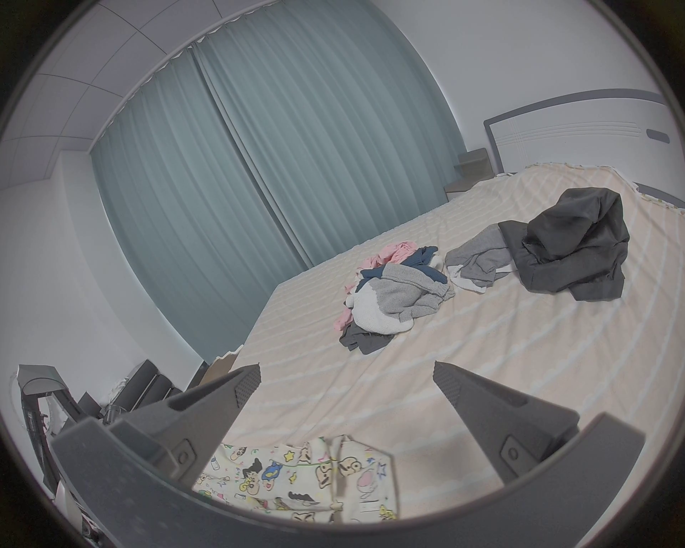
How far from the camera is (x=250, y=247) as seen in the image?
137.2 cm

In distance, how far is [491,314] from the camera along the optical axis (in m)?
0.324

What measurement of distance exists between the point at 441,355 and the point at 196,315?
2.002m

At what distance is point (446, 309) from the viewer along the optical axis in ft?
1.340

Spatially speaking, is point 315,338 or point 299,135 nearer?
point 315,338

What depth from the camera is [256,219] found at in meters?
1.300

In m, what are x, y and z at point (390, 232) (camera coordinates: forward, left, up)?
(1.166, -0.310, 0.272)

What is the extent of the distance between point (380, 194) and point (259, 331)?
1235 millimetres

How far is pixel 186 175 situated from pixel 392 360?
5.910ft

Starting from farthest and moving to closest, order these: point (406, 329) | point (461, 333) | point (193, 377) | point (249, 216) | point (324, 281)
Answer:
point (193, 377), point (249, 216), point (324, 281), point (406, 329), point (461, 333)

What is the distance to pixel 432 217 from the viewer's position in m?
1.005

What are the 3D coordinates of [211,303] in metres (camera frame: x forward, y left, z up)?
(1.483, 1.212, -0.274)

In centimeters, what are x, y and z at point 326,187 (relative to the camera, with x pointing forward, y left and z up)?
(127.9, 11.5, 63.0)

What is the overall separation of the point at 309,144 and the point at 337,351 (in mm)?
1338

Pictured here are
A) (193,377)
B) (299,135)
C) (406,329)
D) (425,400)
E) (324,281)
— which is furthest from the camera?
(193,377)

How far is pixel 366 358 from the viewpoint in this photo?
0.407 meters

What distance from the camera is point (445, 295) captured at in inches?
17.08

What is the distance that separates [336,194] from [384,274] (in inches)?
39.92

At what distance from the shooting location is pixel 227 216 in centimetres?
125.7

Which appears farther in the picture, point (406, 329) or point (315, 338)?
point (315, 338)

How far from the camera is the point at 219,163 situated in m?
1.104

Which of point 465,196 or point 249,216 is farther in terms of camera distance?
point 249,216

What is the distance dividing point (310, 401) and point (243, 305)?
1.439 meters
